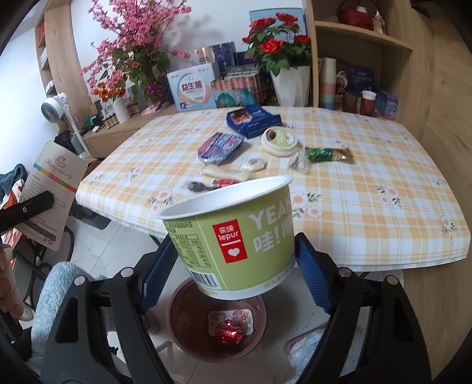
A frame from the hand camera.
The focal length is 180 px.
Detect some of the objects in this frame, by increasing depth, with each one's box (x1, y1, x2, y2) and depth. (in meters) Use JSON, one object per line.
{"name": "red foil wrapper", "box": [212, 179, 238, 188], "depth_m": 0.352}
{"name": "green snack wrapper", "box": [305, 148, 353, 162], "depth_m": 0.358}
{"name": "purple snack package", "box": [197, 132, 244, 164], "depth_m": 0.431}
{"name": "red foil wrapper", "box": [215, 320, 245, 345], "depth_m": 0.485}
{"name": "white flower vase", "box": [271, 66, 311, 107], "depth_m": 0.601}
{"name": "dark blue box", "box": [346, 65, 375, 96], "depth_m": 0.630}
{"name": "dark blue box", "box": [210, 42, 238, 72], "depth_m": 0.726}
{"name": "white flower vase", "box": [113, 97, 130, 124], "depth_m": 1.069}

